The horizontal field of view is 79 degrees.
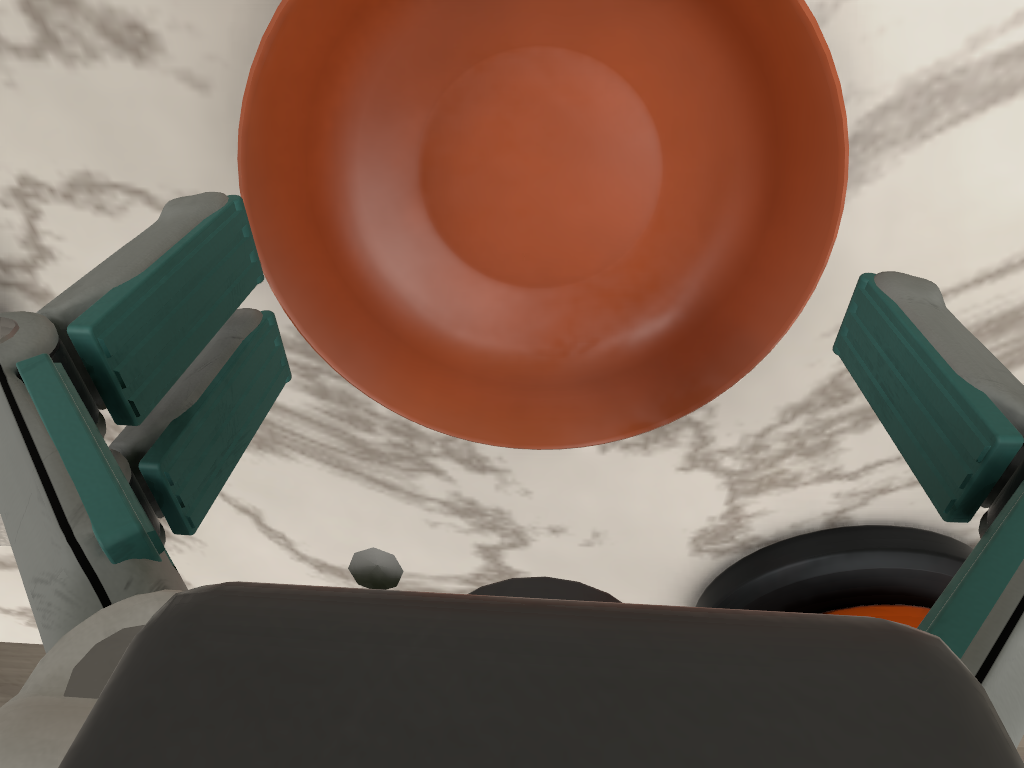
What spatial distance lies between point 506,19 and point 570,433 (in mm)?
145

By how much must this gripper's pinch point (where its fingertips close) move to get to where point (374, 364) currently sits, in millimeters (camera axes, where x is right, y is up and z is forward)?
(-61, -10, 108)

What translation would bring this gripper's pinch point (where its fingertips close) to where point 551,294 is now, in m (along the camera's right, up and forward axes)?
(0.008, 0.020, 0.127)

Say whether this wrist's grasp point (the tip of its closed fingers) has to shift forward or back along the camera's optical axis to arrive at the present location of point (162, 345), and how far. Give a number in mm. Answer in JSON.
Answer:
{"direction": "back", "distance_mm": 33}

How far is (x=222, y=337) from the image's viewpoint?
12.7cm

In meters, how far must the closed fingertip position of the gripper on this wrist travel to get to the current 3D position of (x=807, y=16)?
0.097

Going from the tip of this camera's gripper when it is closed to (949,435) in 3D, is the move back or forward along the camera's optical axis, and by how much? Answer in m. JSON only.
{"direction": "back", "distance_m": 0.036}

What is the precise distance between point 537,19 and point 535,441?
14.6cm

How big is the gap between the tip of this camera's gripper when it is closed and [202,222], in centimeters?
6.7

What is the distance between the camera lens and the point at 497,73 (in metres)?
0.208

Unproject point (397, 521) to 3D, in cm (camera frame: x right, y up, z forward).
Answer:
(-6.7, -8.1, 36.9)

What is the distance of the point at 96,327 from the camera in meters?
0.085

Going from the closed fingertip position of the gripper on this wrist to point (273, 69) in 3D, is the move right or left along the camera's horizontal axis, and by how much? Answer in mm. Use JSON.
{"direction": "left", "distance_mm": 73}

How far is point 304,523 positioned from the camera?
375mm

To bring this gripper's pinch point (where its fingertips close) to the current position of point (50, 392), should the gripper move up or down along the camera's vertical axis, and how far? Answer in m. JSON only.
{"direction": "down", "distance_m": 0.018}

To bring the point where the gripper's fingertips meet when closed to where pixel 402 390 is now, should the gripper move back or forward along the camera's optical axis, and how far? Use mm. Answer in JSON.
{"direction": "forward", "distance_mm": 112}

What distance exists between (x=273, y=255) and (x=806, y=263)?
0.171 meters

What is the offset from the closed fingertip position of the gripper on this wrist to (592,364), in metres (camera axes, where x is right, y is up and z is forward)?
(0.025, -0.009, 0.128)

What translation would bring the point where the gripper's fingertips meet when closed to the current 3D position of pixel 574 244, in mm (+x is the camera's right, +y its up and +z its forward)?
(16, 37, 113)

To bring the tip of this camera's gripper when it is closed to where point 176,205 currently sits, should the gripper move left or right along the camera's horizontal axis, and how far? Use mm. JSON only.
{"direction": "left", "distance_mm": 69}
